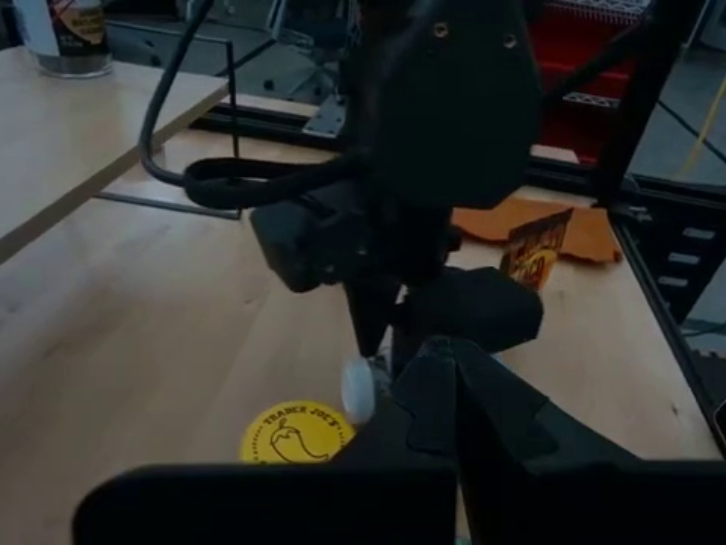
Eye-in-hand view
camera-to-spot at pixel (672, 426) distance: 14.1 inches
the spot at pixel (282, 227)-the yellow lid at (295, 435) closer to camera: The yellow lid at (295, 435)
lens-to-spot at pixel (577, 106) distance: 74.9 inches
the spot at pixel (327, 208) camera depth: 9.3 inches
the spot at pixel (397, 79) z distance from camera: 6.4 inches
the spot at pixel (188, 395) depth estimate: 13.8 inches
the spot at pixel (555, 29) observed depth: 73.5 inches
